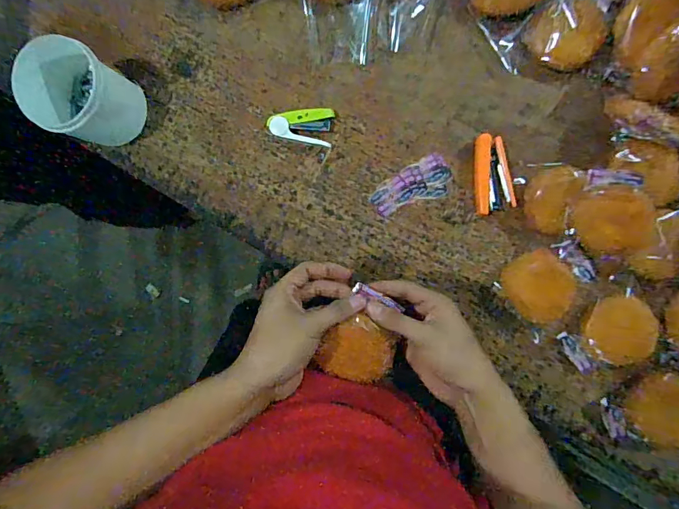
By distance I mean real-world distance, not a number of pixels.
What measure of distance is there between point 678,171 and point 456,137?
0.816 ft

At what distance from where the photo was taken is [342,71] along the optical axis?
1.915 ft

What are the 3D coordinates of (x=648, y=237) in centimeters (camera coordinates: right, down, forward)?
(35.1, -1.9, 53.6)

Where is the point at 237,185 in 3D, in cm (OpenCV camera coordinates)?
(-14.2, -9.6, 59.3)

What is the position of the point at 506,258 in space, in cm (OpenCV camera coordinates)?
(21.0, 0.6, 57.7)

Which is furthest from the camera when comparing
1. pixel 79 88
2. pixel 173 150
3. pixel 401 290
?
pixel 173 150

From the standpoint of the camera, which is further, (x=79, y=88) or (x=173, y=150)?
(x=173, y=150)

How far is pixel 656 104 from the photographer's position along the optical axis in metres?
0.534

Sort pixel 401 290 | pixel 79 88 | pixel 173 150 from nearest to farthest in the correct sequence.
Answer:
pixel 401 290
pixel 79 88
pixel 173 150

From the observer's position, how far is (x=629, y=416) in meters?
0.576

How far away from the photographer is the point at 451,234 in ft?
1.911

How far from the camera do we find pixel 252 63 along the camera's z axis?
0.585 meters

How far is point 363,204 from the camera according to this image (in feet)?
1.920

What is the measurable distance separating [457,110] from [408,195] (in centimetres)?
12.7

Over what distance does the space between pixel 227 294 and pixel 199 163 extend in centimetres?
18.7

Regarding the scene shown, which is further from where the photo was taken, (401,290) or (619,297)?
(619,297)

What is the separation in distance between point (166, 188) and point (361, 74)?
312mm

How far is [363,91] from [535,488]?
0.482m

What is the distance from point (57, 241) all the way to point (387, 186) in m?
0.437

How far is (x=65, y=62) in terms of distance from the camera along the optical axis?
0.488 meters

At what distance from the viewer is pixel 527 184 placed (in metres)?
0.559

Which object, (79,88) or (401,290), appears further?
(79,88)

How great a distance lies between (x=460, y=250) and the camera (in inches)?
22.96
